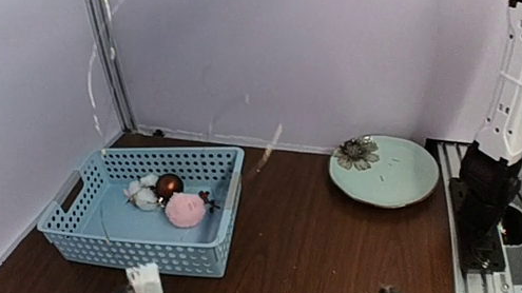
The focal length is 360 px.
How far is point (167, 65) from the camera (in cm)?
76.6
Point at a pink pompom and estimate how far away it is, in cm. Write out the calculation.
Pixel: (185, 209)
Edge pixels: (166, 210), (205, 210)
Apparent span = 205 − 166 = 39 px
Actual span ≈ 6.2 cm
Depth = focal length × actual span / apparent span = 360 × 6.2 / 39 = 57.2 cm
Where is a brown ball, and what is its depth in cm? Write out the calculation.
Pixel: (168, 184)
Edge pixels: (156, 192), (179, 179)
Apparent span = √((179 − 156)² + (192 − 179)²) = 26 px
Actual span ≈ 4.5 cm
Depth = focal length × actual span / apparent span = 360 × 4.5 / 26 = 62.3 cm
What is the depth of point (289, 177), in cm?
63.1
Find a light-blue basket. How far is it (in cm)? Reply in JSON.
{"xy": [192, 250], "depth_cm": 42.0}
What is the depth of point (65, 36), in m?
0.661
